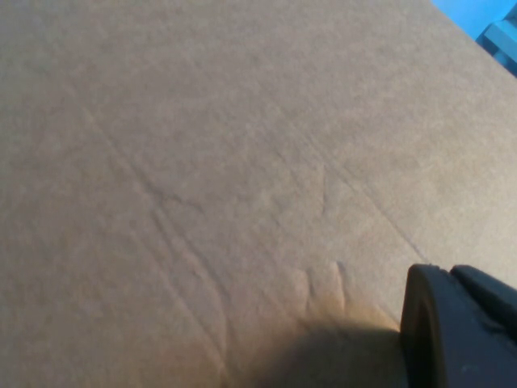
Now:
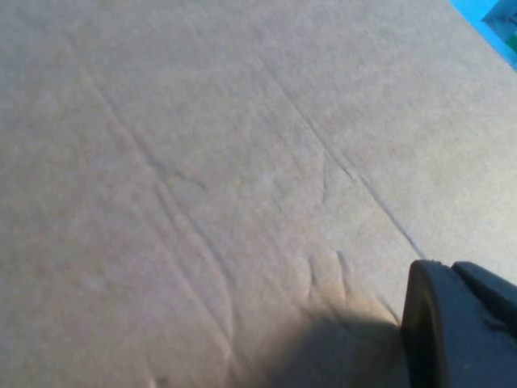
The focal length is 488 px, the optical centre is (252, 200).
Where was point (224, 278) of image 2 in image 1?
[220, 295]
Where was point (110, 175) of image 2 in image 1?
[109, 204]
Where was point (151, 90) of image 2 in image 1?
[149, 122]
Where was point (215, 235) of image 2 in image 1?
[211, 254]
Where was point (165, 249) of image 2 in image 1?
[161, 270]
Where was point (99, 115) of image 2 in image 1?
[100, 150]
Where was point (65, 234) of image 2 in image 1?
[66, 261]
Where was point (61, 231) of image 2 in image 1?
[62, 259]
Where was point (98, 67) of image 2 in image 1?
[100, 106]
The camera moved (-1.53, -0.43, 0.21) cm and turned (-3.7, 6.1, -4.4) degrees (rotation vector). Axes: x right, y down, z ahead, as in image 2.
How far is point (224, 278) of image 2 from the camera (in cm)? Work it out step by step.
Same point in image 1: (220, 295)
Lens distortion: small
Corrected for the turn = (220, 295) rotated by (3.7, -6.1, 4.4) degrees = (162, 259)
Shift in x = 162 − 224 = -62 px
Pixels from centre = 162 − 252 = -90 px
Depth = (focal length × move right − pixels from centre × move ahead) / shift = (488 × (-1.53) − (-90) × 0.21) / (-62) = (-746.64 − (-18.9)) / (-62) = -727.74 / (-62) = 11.7 cm
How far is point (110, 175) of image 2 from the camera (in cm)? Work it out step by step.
Same point in image 1: (109, 204)
Lens distortion: small
Corrected for the turn = (109, 204) rotated by (3.7, -6.1, 4.4) degrees = (52, 159)
Shift in x = 52 − 110 = -58 px
Pixels from centre = 52 − 252 = -200 px
Depth = (focal length × move right − pixels from centre × move ahead) / shift = (488 × (-1.53) − (-200) × 0.21) / (-58) = (-746.64 − (-42)) / (-58) = -704.64 / (-58) = 12.1 cm
